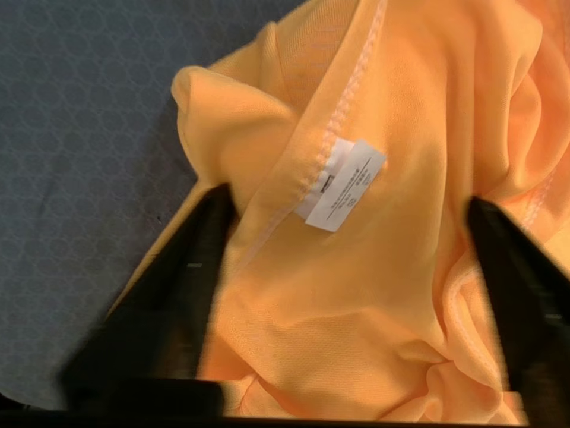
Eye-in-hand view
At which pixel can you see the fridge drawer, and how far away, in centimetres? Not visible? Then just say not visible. not visible
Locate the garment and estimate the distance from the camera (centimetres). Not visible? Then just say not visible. (386,297), 12 cm
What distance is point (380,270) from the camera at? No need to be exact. Depth: 12 cm.
